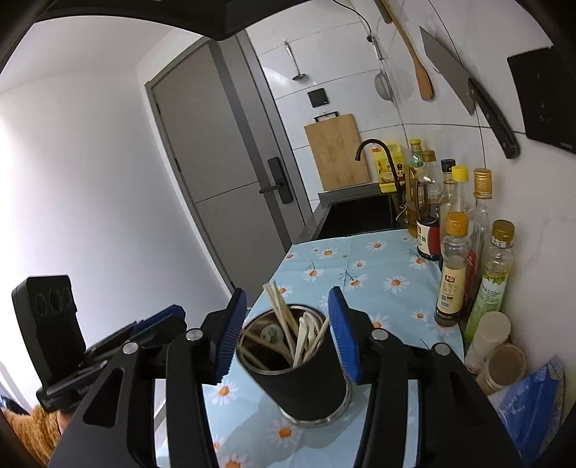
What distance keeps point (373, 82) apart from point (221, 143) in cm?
96.0

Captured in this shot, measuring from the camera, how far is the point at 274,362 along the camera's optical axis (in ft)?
0.856

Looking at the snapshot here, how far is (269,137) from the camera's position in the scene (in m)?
1.154

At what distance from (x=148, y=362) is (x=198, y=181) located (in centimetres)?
157.9

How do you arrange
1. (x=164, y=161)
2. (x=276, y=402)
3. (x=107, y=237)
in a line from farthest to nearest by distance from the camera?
(x=164, y=161) → (x=107, y=237) → (x=276, y=402)

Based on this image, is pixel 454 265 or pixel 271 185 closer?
pixel 454 265

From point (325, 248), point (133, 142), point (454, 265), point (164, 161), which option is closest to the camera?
point (454, 265)

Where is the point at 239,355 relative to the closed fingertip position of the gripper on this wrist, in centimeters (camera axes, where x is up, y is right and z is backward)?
(-9.0, -5.2, -8.4)

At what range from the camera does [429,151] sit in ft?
1.271

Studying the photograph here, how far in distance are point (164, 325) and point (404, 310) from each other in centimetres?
40.5

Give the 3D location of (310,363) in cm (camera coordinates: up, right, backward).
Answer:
(-11.8, 2.3, -18.5)

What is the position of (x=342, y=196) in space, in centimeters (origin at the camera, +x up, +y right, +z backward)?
(22.4, 30.0, -112.0)

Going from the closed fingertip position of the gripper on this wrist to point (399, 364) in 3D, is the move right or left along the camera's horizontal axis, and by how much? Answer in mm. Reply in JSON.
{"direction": "right", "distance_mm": 35}

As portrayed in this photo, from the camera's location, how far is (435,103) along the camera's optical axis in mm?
361

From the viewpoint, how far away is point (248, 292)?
5.999 feet

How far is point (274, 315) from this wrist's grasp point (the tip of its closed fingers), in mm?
155

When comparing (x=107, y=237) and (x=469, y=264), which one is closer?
(x=469, y=264)

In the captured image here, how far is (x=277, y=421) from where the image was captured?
10.06 inches

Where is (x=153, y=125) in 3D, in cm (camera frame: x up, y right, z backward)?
(87.3, -101.3, -131.3)

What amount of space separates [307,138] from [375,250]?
748 mm

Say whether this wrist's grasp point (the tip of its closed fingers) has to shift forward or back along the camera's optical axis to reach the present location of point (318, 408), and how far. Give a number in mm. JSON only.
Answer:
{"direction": "forward", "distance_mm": 90}

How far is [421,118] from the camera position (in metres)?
0.527

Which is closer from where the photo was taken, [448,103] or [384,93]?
[448,103]

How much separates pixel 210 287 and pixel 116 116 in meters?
1.574

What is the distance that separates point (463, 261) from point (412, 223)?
356 millimetres

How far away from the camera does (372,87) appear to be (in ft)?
2.687

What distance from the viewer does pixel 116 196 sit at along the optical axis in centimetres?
108.9
